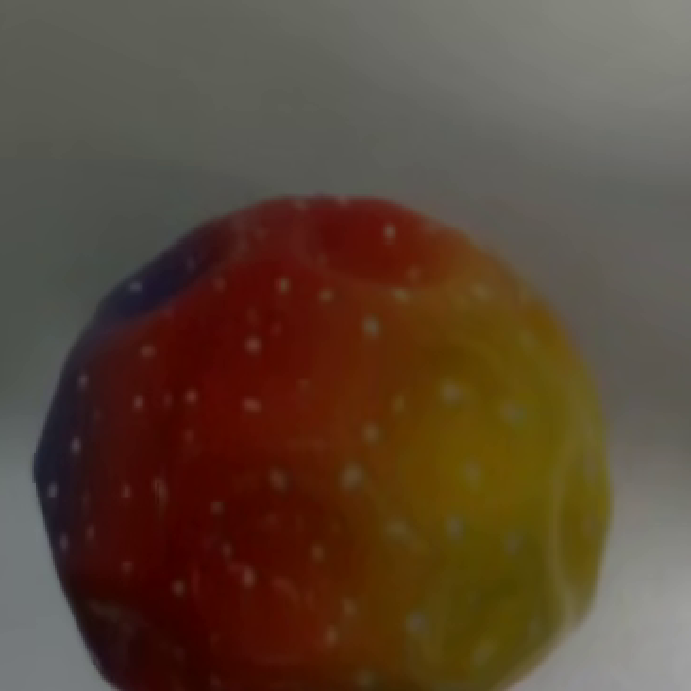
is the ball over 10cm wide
no

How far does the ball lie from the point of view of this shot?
approximately 10.5cm

